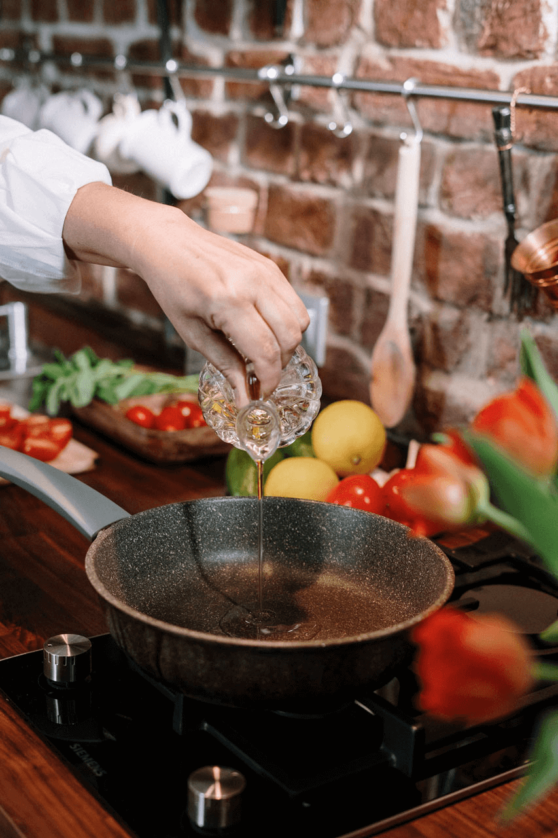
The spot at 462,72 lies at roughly 49.9 inches from the camera.
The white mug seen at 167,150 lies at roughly 59.1 inches from the camera.
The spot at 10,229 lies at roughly 42.6 inches from the camera.
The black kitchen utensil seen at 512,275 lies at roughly 49.3 inches from the camera.
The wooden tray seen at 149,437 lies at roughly 52.5 inches from the camera.
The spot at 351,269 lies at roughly 57.1 inches from the camera.
